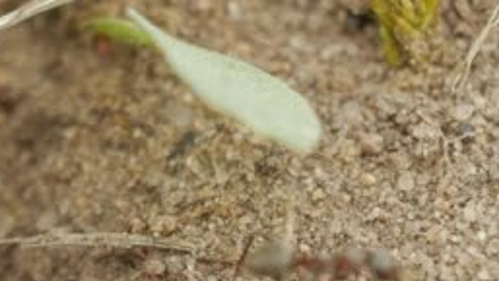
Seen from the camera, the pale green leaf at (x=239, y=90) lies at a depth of 0.080 m.
